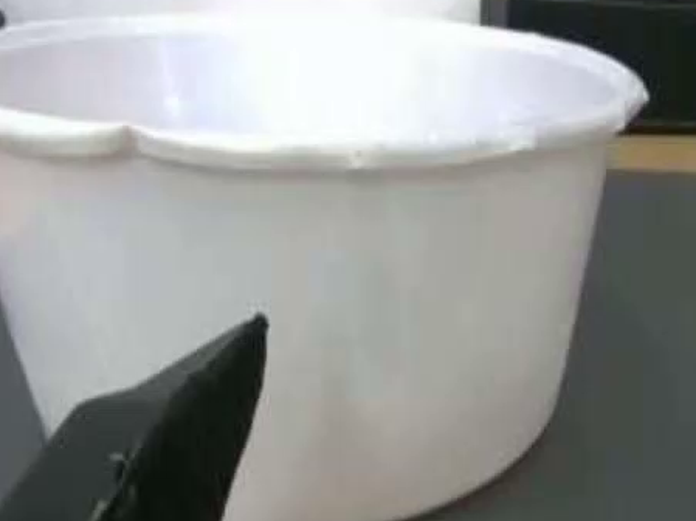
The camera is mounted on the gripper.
By what amount is the point at (34,76) deeper than the point at (420,309) (centimetres)? 11.3 cm.
What's the depth of the point at (653,239) in this frame (centimetres)? 43.8 cm.
please estimate depth for the point at (307,172)
Measure in centimetres. 18.5 cm.
How far is the point at (129,496) from where the picture was taken (centimetres)? 9.4 cm.
